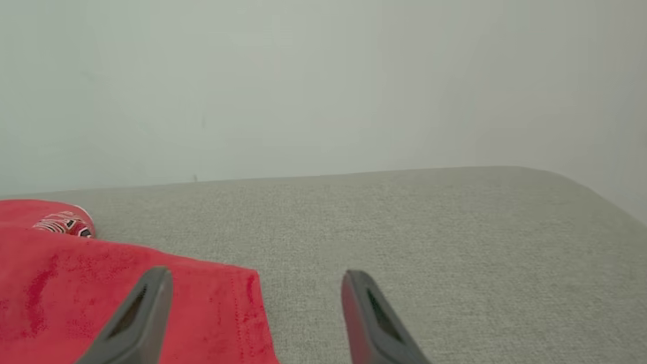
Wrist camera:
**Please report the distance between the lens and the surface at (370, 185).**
roughly 42.3 centimeters

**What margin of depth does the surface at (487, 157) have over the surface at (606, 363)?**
roughly 51.1 centimeters

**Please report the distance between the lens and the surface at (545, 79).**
roughly 68.8 centimeters

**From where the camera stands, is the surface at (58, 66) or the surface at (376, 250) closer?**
the surface at (376, 250)

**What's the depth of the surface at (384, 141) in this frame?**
roughly 70.5 centimeters

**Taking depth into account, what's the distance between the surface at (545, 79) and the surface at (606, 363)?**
roughly 55.0 centimeters

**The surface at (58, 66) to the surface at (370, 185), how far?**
roughly 50.0 centimeters

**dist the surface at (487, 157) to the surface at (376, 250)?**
roughly 48.4 centimeters

